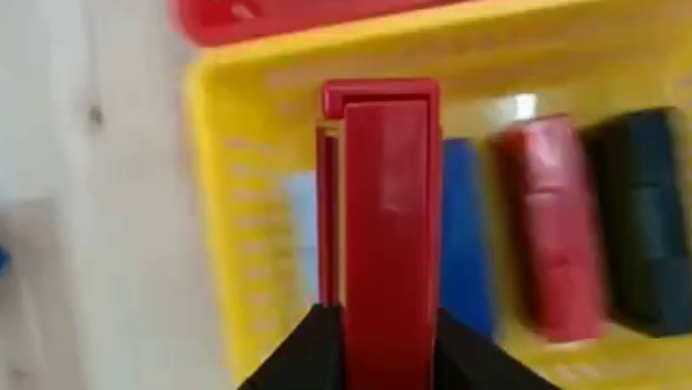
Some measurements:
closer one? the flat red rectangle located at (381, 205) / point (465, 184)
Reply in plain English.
The closer one is the flat red rectangle located at (381, 205).
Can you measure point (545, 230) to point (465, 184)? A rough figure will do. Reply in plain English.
Approximately 25 millimetres.
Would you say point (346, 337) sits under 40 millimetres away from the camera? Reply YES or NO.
NO
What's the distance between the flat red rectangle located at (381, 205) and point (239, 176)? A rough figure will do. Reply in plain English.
approx 87 millimetres
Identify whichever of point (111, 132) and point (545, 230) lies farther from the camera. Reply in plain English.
Point (111, 132), I'd say.
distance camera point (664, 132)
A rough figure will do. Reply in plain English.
Close to 171 millimetres.
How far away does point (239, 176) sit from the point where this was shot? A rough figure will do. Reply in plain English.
I'd say 166 millimetres.
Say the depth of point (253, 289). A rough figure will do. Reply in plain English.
164 millimetres, roughly.
